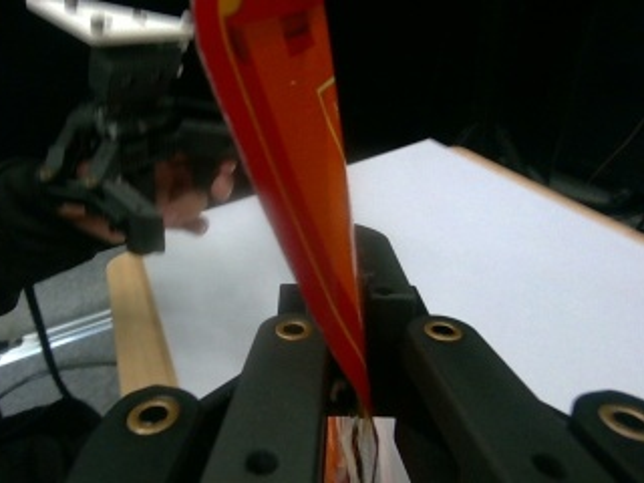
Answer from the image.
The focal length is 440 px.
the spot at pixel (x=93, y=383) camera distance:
121 cm.
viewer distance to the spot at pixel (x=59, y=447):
40 cm.
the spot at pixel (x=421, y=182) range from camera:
64 cm.
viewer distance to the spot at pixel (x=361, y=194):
63 cm.
